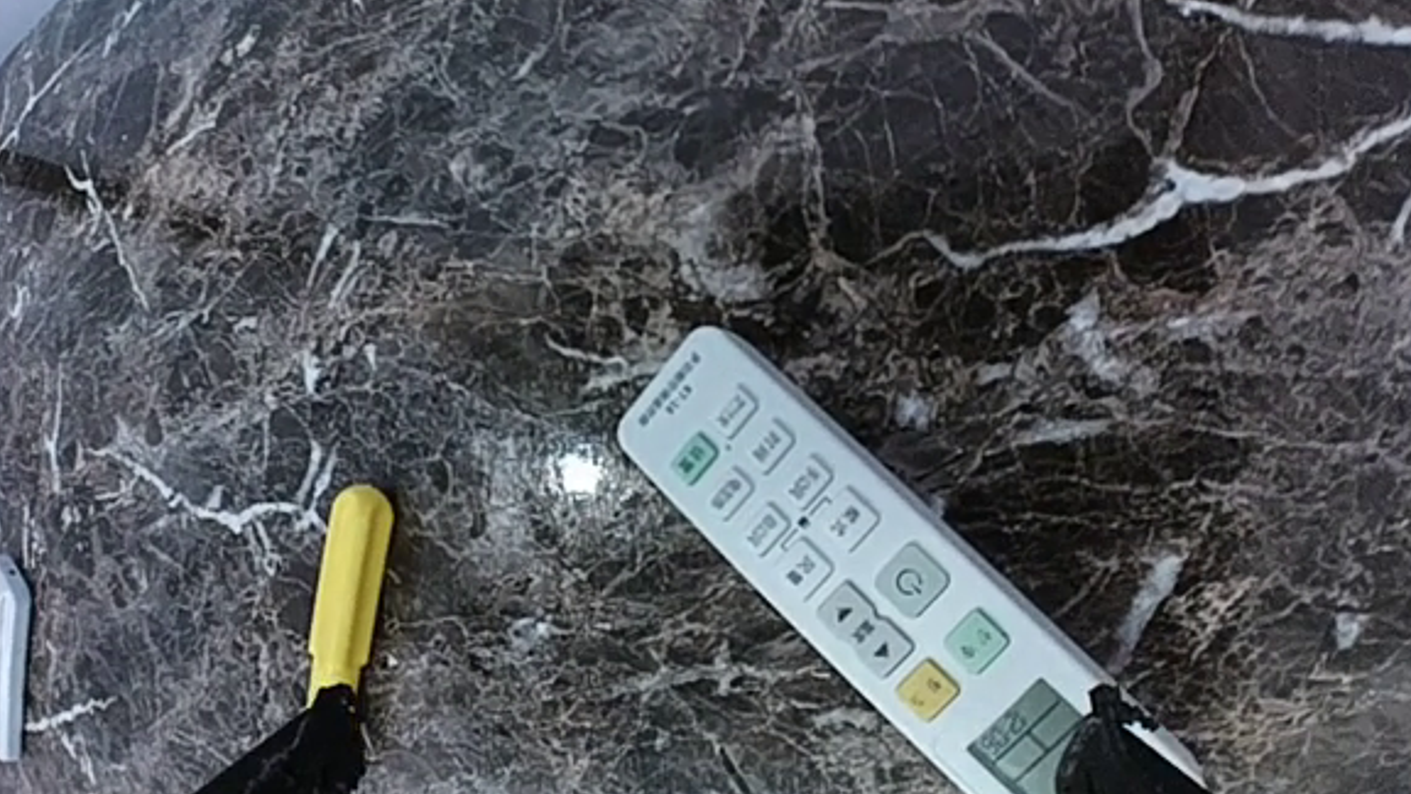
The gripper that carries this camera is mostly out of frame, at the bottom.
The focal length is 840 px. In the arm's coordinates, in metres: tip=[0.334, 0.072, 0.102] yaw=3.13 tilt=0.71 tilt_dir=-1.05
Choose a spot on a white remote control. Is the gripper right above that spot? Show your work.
White remote control: pixel (968, 670)
Spot straight below the gripper: (853, 657)
Offset right in the picture ≈ 0.023 m
Offset up in the picture ≈ -0.002 m
Picture right, in the arm's axes = (cos(yaw), sin(yaw)) = (cos(3.13), sin(3.13)) = (-1.000, 0.012)
Picture up, in the arm's axes = (-sin(yaw), cos(yaw)) = (-0.012, -1.000)
Move = offset right × picture right + offset up × picture up = 0.023 × (-1.000, 0.012) + (-0.002) × (-0.012, -1.000) = (-0.023, 0.002) m
Target = tip + move = (0.334, 0.072) + (-0.023, 0.002) = (0.311, 0.074) m
Distance to move = √((-0.023)² + 0.002²) = 0.023 m
Lined up (within 0.02 m)? 0.023 ≥ 0.02, so no
